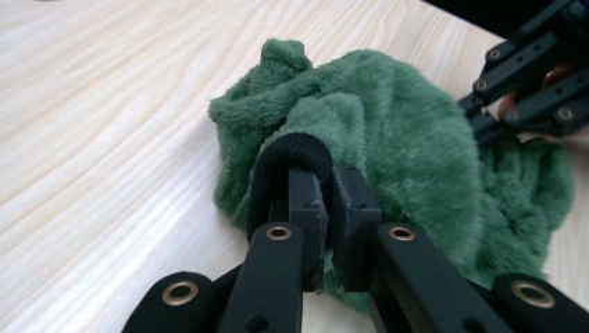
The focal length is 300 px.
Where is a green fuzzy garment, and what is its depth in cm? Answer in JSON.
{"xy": [463, 207], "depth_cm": 11.7}
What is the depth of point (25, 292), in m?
0.138
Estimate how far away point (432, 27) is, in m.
0.318
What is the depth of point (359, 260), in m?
0.080
